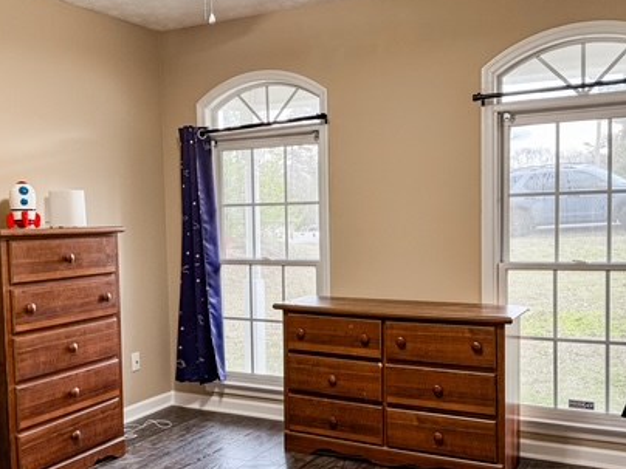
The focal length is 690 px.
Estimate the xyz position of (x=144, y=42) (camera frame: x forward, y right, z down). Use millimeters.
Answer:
(4674, -1131, -1287)

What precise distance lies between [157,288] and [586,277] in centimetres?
274

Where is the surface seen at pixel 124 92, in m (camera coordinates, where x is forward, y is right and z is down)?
(4.51, -1.23, -0.93)

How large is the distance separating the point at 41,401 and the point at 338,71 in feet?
8.15

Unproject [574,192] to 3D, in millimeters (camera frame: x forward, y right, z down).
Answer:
(3622, 1344, -214)

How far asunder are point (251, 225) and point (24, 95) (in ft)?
5.25

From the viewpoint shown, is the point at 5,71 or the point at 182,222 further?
the point at 182,222

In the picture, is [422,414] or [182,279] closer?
[422,414]

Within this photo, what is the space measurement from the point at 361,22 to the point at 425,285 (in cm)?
158

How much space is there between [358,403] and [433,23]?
2.12 meters

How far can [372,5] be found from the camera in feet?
13.4

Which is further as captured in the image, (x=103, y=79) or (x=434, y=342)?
(x=103, y=79)

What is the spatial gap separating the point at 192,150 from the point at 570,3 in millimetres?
2383

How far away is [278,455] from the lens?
376 centimetres

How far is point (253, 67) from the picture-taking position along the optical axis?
4478 millimetres

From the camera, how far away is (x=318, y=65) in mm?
4265

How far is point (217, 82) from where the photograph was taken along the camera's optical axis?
15.1 ft

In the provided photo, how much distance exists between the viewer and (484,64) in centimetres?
378

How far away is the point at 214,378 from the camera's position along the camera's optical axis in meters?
4.54

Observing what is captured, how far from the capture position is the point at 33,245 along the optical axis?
3243 mm

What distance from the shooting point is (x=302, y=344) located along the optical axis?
12.5 feet
